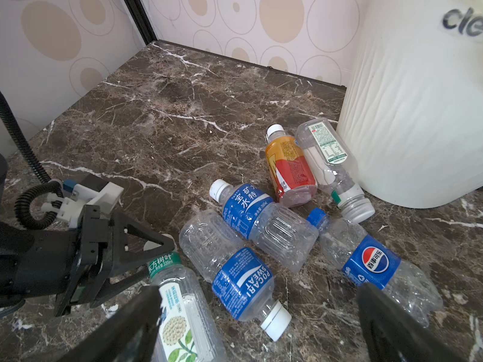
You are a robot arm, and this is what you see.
Q: How far across, left or right, is the white cap @ [276, 322] from the jaws, in centimeters?
A: 2.0 cm to the right.
Q: Find the left/right offset of the white-green label @ [333, 151] relative to the tips of the gripper.
Options: 11.2 cm to the left | 11.2 cm to the right
A: 11.2 cm to the right
Q: If we only count the gripper's forward direction, how far is the white cap @ [276, 322] from the fingertips?
Options: 10.5 cm | 6.5 cm | 17.1 cm | 4.0 cm
A: 6.5 cm
Q: In the picture from the camera on the wrist, what's the up/down difference between the white cap @ [276, 322] and the gripper's direction line?
Options: 13.4 cm up | 13.4 cm down
A: 13.4 cm down
Q: Give the depth of the white-green label @ [333, 151] relative to the camera.
Options: 8.7 cm | 16.1 cm | 4.7 cm | 29.8 cm
A: 29.8 cm
